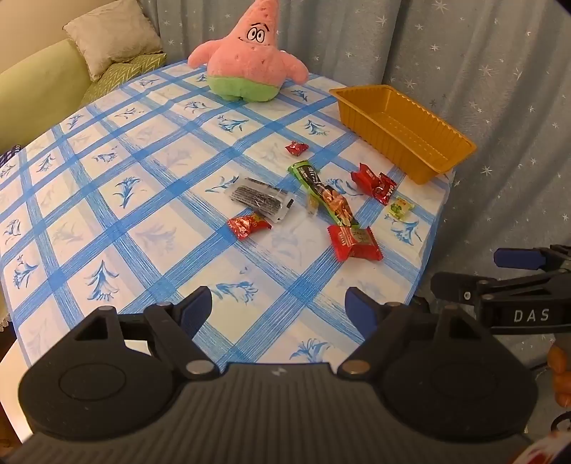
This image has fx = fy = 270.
Operator: What's the distance to the long green bar @ (323, 195) from the camera position?
Robot: 340 mm
Operator: What's the depth to the big red pack @ (353, 241)?
Robot: 300 mm
Operator: is the gold plastic tray @ (403, 132) nearer to camera compared to the blue-checked tablecloth @ (150, 250)
(Y/N)
Robot: N
Operator: Distance of the spot at pixel (320, 163) from the lens?
Robot: 422 mm
Operator: Is the camera closer to the pink star plush toy @ (250, 57) than to the silver packet @ (261, 198)? (Y/N)
Robot: N
Operator: Can you estimate how far the big red pack @ (353, 241) is from the gold plastic tray @ (403, 132)?
Robot: 377 mm
Operator: Check whether the distance from the camera to the spot at pixel (304, 287) is below 150 mm. (Y/N)
Robot: N
Operator: Tell which is farther away: the yellow-green candy @ (400, 208) or the spot at pixel (97, 50).
Robot: the spot at pixel (97, 50)
